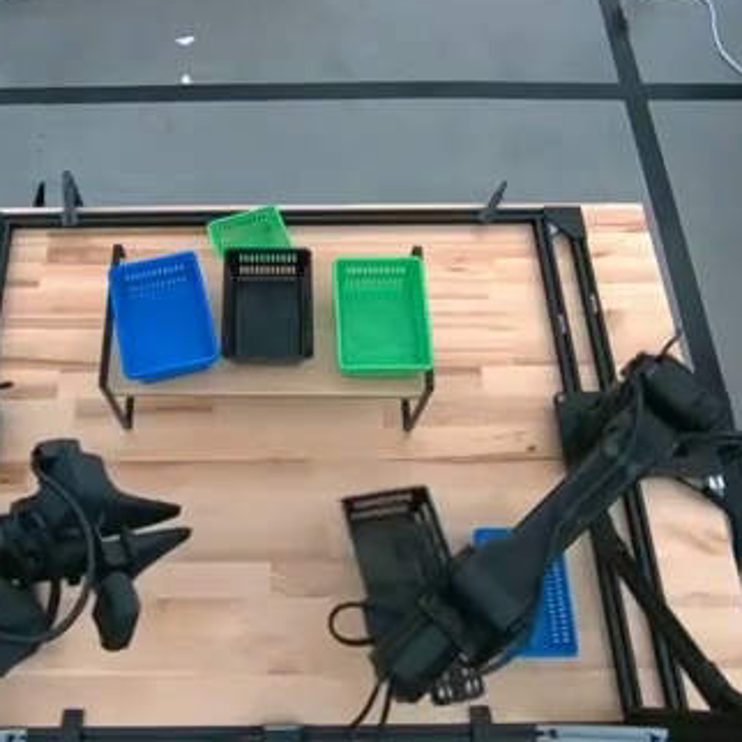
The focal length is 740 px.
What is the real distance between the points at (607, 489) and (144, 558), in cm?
38.9
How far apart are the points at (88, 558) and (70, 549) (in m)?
0.03
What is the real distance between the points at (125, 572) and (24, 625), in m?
0.09
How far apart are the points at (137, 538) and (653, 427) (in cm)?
43.7
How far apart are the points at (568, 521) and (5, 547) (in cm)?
45.1
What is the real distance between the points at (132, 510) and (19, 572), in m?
0.11
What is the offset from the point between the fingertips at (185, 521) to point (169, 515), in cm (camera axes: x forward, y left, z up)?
0.4, 1.5, 0.5
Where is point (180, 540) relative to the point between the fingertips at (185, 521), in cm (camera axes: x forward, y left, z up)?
-2.0, 0.2, -1.0
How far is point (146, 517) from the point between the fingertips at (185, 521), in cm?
3.4
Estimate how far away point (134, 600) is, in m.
0.52
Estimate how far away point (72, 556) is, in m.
0.56
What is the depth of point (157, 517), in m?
0.64
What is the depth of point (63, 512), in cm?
53.1
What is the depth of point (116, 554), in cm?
56.2
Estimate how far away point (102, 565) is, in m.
0.56
